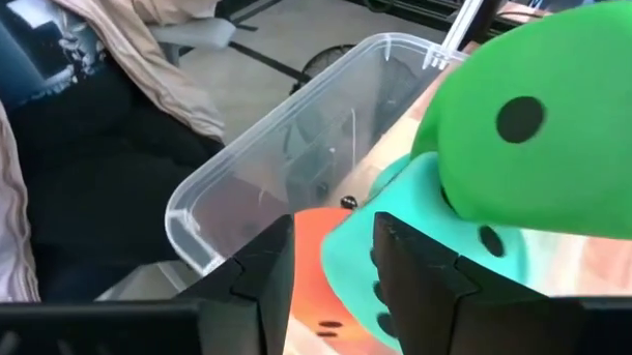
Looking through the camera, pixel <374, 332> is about 7 inches away.
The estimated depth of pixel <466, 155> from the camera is 5 inches.
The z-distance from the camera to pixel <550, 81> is 5 inches.
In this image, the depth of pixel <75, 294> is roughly 24 inches.
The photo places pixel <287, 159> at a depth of 10 inches.
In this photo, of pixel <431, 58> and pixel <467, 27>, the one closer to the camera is pixel <431, 58>.
